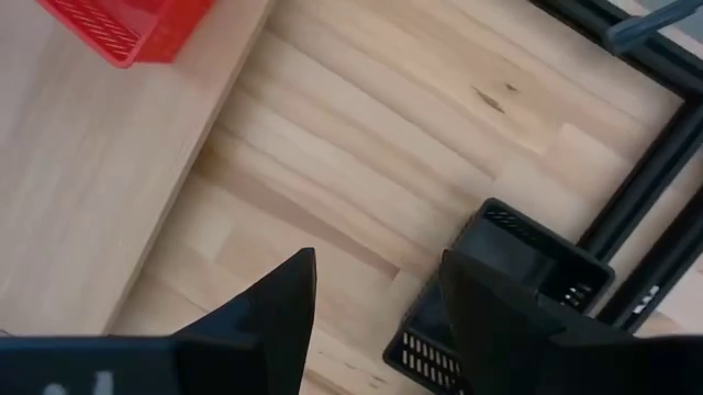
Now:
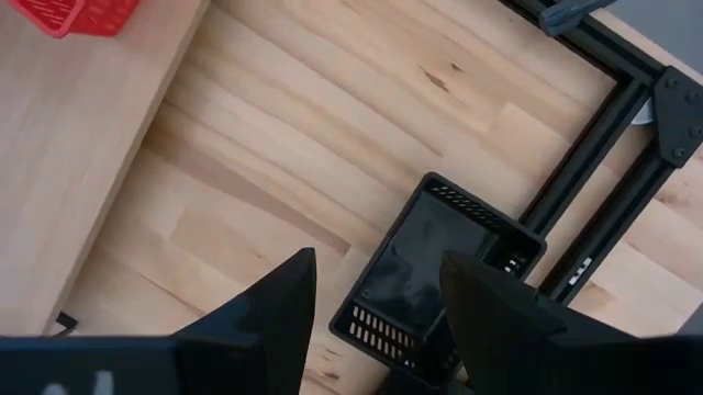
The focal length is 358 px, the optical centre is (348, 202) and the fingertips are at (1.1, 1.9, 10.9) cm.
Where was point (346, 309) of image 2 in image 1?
[399, 338]
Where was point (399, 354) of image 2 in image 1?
[452, 384]
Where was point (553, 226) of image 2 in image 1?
[616, 251]
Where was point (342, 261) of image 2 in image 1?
[391, 286]
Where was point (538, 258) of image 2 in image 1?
[606, 287]
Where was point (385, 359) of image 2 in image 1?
[438, 389]
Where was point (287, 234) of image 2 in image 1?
[332, 256]
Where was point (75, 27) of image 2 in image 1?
[138, 58]
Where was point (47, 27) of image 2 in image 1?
[114, 59]
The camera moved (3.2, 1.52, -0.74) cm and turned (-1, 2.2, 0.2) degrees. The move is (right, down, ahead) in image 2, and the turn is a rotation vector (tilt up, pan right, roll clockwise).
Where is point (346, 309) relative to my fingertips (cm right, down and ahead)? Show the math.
Same point in image 1: (399, 338)
Lens distortion: small
With the camera's turn undone = (399, 338) rotated by (1, -2.2, -0.2) degrees = (385, 330)
Shift in x = 385 - 346 = 39 px
Pixels from centre = 385 - 348 = 37 px
Depth = (focal length * move right - pixels from centre * move ahead) / shift = (358 * 3.2 - 37 * (-0.74)) / 39 = (1145.6 - (-27.38)) / 39 = 1172.98 / 39 = 30.1 cm
Right of the camera ~ -0.1 cm
Down from the camera ~ 9.1 cm
From the fingertips = (right, down, depth) - fingertips = (-0.1, 9.1, 30.1) - (1.1, 1.9, 10.9) = (-1.2, 7.2, 19.2) cm
Would closing now pinch that exact spot? no
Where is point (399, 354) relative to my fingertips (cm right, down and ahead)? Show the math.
Same point in image 1: (452, 384)
Lens distortion: small
With the camera's turn undone = (452, 384) rotated by (1, -2.2, -0.2) degrees = (437, 374)
Shift in x = 437 - 399 = 38 px
Pixels from centre = 437 - 348 = 89 px
Depth = (focal length * move right - pixels from centre * move ahead) / shift = (358 * 3.2 - 89 * (-0.74)) / 38 = (1145.6 - (-65.86)) / 38 = 1211.46 / 38 = 31.9 cm
Right of the camera ~ 4.6 cm
Down from the camera ~ 13.7 cm
From the fingertips = (right, down, depth) - fingertips = (4.6, 13.7, 31.9) - (1.1, 1.9, 10.9) = (3.5, 11.8, 21.0) cm
Would closing now pinch that exact spot? no
